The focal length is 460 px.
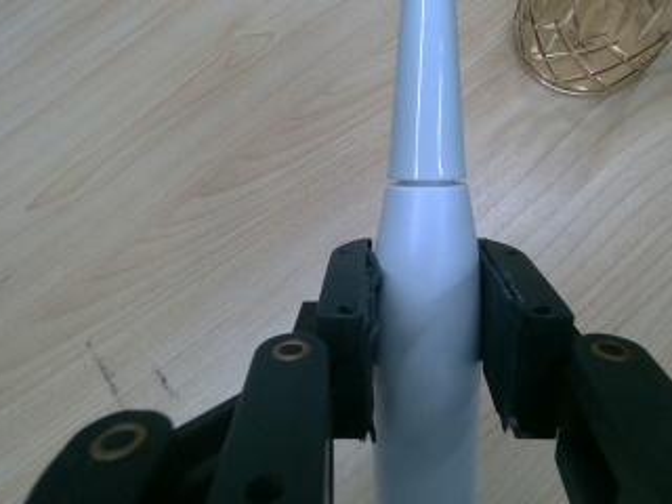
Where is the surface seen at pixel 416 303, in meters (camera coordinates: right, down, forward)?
(0.016, 0.010, 0.090)

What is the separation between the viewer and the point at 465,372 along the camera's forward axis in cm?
9.4

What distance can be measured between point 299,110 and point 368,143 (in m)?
0.042

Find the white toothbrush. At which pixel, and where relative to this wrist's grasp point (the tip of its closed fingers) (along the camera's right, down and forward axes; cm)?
[427,276], offset (-0.2, -0.3, -2.3)

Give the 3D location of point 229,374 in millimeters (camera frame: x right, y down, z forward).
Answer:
(-47, 55, 209)

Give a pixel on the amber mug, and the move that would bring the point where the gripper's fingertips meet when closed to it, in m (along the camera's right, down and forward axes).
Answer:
[607, 43], offset (0.094, -0.096, 0.069)

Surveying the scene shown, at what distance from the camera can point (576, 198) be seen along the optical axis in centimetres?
20.2

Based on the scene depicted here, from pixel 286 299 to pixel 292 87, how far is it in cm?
11.2

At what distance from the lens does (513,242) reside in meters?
0.203

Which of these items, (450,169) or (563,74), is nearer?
(450,169)

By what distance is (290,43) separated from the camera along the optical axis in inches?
9.84

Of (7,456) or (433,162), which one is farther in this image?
(7,456)

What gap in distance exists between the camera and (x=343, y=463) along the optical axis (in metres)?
0.192

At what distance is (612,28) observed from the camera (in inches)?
6.89

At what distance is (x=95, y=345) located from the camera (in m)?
0.223

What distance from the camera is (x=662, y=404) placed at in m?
0.056

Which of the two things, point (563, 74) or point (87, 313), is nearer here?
point (563, 74)

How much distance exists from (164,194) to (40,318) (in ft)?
0.271

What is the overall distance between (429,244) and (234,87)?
195 mm
